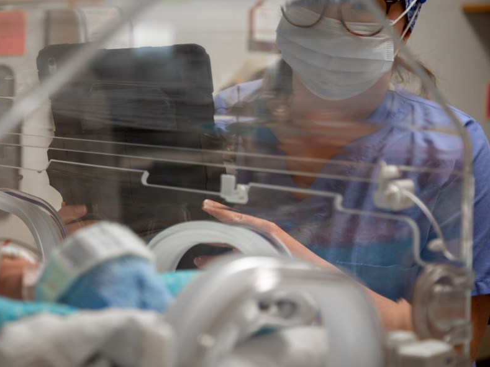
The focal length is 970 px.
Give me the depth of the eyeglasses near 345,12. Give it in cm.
The distance between the lens and the eyeglasses near 345,12 is 102.9 centimetres.
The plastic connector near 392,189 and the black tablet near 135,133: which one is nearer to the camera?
The nearer to the camera, of the plastic connector near 392,189 and the black tablet near 135,133, is the plastic connector.
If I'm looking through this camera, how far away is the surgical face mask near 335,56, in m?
From where the picture was taken, the surgical face mask near 335,56 is about 1.135 metres away.
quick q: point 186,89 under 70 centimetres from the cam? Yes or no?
no
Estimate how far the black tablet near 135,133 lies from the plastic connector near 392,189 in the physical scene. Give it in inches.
A string stretched from the plastic connector near 392,189 to the black tablet near 135,133 would measure 12.6 inches.
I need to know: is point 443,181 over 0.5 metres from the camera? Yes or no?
yes
